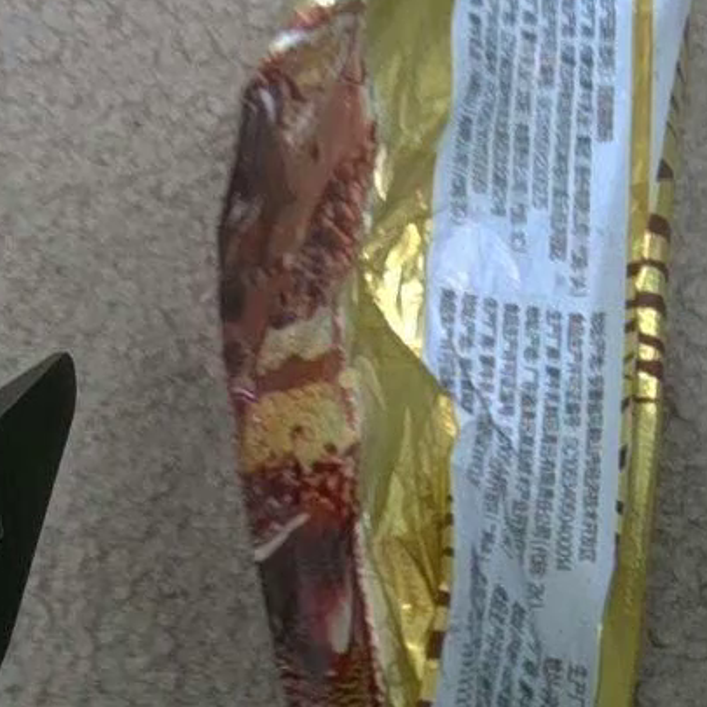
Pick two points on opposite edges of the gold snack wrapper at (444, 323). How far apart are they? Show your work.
True span ≈ 6.8 cm
Edge pixels: (219, 305), (664, 342)
Span in the image = √((664 - 219)² + (342 - 305)²) = 447 px
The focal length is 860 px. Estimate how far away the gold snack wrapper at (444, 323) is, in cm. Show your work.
Distance from the camera = focal length × true span / span in the image = 860 × 6.8 / 447 = 13.1 cm
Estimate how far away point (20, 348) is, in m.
0.158
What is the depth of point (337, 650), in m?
0.111
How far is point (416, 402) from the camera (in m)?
0.128
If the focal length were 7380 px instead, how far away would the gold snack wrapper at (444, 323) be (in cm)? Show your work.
Distance from the camera = focal length × true span / span in the image = 7380 × 6.8 / 447 = 112.3 cm
